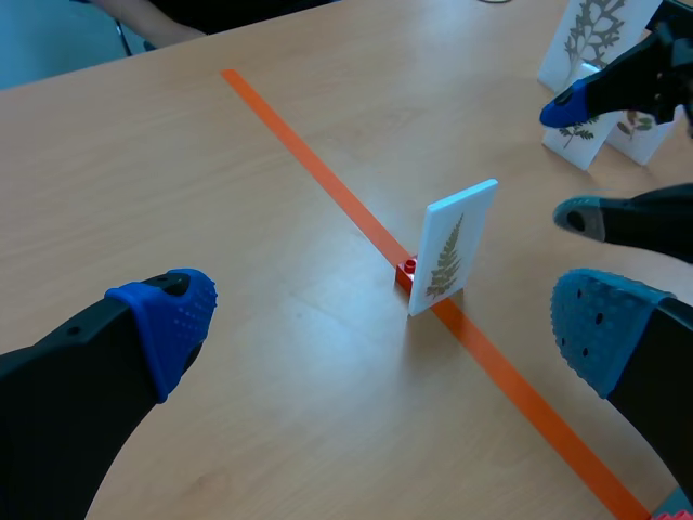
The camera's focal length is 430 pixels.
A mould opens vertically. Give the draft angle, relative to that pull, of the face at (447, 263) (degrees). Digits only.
8
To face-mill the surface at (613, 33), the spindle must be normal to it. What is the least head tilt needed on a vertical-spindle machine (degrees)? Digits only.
87
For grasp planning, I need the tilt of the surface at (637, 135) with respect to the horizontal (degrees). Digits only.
77
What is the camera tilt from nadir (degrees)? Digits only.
36
